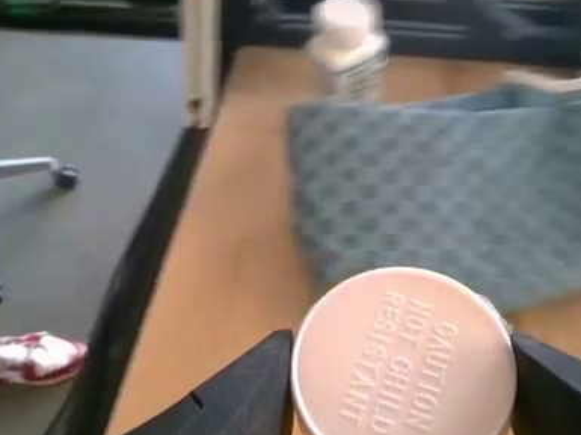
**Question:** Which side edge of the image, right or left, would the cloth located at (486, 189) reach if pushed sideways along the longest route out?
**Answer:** left

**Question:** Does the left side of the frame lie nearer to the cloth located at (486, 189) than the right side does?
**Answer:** no

